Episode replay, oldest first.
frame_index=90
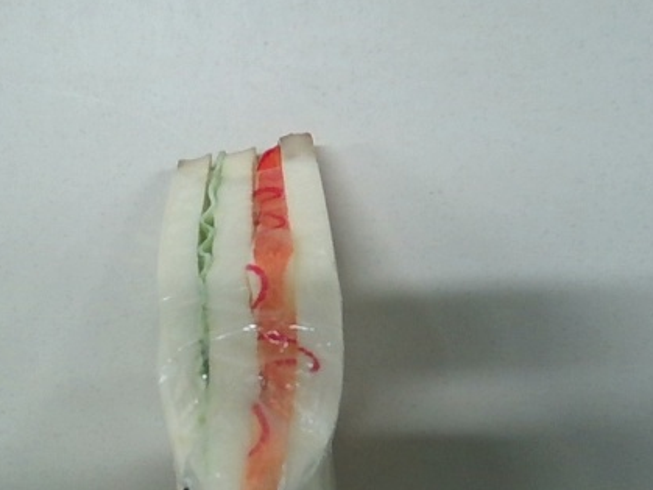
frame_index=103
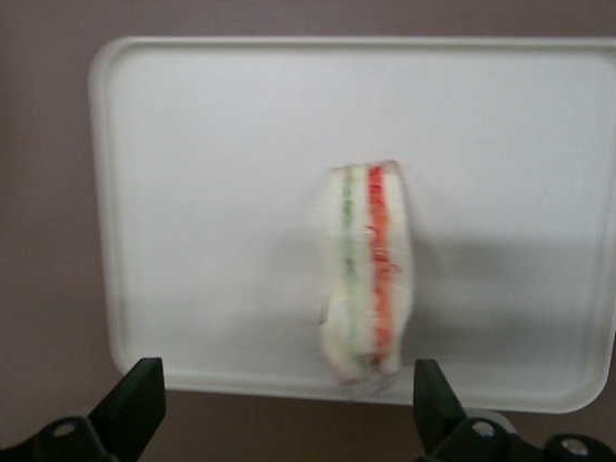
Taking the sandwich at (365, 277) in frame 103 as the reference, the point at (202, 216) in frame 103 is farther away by 4.9cm.
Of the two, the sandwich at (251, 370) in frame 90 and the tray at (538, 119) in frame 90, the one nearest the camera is the sandwich.
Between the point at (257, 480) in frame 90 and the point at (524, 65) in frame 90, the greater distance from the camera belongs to the point at (524, 65) in frame 90.
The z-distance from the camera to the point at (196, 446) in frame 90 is 13.4cm.
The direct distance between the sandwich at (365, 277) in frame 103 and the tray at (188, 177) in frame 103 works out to 14.9cm.
